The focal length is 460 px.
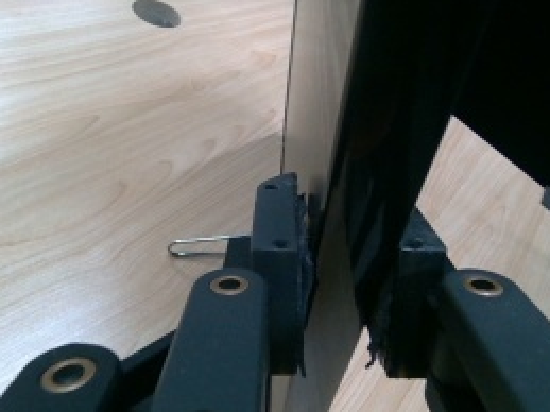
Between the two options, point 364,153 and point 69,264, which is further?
point 69,264

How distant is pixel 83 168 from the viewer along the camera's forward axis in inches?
12.38

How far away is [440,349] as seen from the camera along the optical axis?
0.252 feet

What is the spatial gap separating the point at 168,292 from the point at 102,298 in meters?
0.038

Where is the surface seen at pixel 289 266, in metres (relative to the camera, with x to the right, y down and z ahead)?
(0.003, 0.011, 0.081)

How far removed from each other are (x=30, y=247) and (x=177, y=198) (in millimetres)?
100

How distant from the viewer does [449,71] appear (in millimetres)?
60

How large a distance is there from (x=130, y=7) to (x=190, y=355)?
47.2 cm

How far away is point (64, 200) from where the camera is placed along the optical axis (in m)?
0.293

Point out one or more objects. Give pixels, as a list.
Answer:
- small wire clip (202, 245)

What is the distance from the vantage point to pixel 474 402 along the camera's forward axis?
7.1 centimetres

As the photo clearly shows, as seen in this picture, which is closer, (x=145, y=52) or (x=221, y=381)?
(x=221, y=381)

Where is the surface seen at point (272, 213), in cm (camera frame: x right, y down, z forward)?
(0.0, 0.2, 9.5)

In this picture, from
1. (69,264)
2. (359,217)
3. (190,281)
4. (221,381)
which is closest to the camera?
(221,381)

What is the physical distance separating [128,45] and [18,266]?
24.3 centimetres

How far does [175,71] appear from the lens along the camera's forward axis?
42.2cm

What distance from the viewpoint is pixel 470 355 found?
0.211 ft

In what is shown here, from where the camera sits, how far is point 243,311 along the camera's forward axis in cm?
6.9
